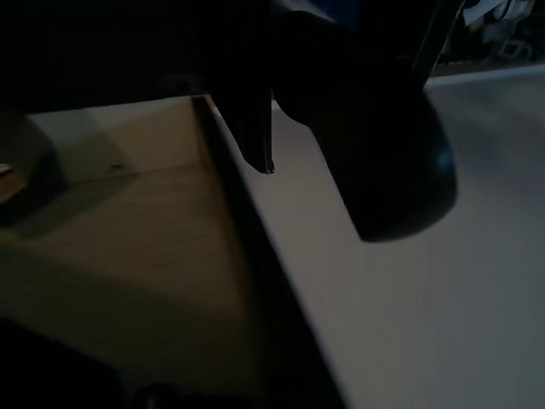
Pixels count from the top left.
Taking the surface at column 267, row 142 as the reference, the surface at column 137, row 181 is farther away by 70 centimeters.
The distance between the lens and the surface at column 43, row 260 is 83 centimeters.
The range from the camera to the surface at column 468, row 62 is 84 centimeters.
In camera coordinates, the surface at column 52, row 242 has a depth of 82 centimeters.
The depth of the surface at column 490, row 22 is 79 centimeters.
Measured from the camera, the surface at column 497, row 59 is 86 centimeters away.
